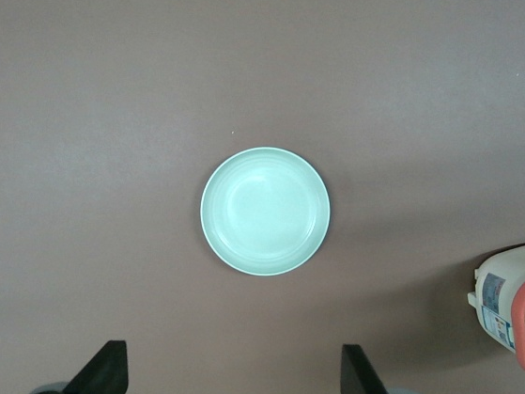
<question>Teleop here, how wide is the pale green plate at (266,201) so I can set the jaws in inches?</question>
<answer>7.4 in</answer>
